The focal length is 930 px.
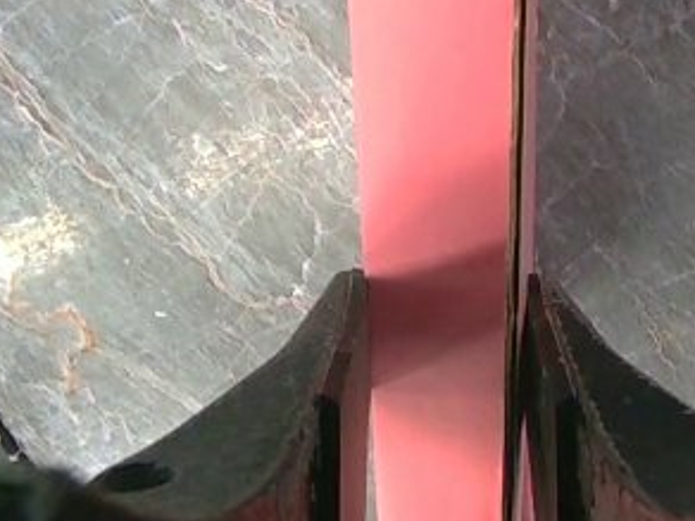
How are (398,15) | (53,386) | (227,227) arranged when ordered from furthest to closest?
1. (53,386)
2. (227,227)
3. (398,15)

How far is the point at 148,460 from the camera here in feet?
0.270

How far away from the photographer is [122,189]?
0.768 ft

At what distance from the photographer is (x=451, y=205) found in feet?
0.429

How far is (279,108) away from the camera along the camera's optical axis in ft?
0.704

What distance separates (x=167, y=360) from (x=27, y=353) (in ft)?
0.131

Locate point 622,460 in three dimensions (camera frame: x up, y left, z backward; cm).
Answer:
(-1.6, -2.3, -7.6)

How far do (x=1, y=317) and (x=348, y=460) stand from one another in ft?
0.600

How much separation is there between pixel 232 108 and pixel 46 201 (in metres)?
0.057

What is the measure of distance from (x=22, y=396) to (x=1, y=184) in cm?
6.5

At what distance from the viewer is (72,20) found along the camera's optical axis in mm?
216

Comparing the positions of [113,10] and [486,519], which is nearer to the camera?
[486,519]

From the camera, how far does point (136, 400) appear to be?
265 millimetres

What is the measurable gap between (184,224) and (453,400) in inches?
4.32

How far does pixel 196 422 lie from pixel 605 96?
13.5 centimetres

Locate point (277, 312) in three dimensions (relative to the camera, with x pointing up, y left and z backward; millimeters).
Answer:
(-13, 17, -242)

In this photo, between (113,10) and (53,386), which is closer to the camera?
(113,10)

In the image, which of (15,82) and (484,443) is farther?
(15,82)

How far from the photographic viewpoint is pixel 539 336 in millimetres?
117

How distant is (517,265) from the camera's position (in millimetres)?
133

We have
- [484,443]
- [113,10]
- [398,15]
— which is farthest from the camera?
[113,10]

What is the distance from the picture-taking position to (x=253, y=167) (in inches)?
8.79

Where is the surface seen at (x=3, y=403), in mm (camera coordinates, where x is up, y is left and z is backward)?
(-39, 95, -276)
